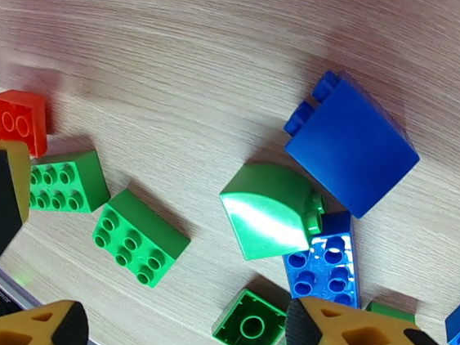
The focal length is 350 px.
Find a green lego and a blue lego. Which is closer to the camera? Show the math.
Green lego: at (145, 244), depth ≈ 17.7 cm
Blue lego: at (346, 141), depth ≈ 10.2 cm
Comparison: 10.2 < 17.7
Closer: blue lego
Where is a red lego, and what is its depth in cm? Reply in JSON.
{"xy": [17, 110], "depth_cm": 19.2}
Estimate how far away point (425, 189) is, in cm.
11.9
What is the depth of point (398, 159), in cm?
9.5
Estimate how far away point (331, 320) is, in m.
0.07
